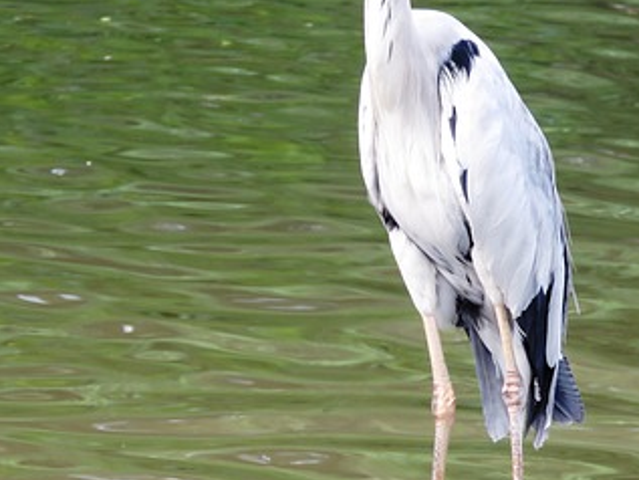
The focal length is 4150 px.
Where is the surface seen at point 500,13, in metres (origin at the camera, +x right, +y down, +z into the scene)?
(0.94, -1.18, 21.52)

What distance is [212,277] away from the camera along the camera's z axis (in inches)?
571

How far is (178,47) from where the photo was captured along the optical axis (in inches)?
808

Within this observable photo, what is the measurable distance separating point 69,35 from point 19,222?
554 centimetres

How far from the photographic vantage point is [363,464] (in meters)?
11.8

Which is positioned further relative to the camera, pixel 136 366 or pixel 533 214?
pixel 136 366

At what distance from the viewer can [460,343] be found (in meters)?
14.3

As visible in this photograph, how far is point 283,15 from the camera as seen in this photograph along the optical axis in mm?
21644

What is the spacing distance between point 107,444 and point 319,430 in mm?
645

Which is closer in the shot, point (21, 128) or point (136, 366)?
point (136, 366)

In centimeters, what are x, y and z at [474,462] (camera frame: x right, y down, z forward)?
(45, 65, 1209)

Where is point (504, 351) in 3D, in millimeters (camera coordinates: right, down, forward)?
(433, 261, 9696)

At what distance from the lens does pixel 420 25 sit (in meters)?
9.69

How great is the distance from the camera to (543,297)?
32.3 ft

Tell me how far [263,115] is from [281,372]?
5.19 m

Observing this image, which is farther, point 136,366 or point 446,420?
point 136,366

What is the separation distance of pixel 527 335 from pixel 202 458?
2130mm

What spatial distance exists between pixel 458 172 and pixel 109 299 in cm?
480

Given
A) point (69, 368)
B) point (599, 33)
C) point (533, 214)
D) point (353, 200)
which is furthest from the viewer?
point (599, 33)

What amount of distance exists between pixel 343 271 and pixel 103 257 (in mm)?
871

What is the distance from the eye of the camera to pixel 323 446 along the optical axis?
12.0m

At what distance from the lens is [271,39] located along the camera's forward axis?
20.7 meters

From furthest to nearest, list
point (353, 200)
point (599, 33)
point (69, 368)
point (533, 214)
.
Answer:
1. point (599, 33)
2. point (353, 200)
3. point (69, 368)
4. point (533, 214)
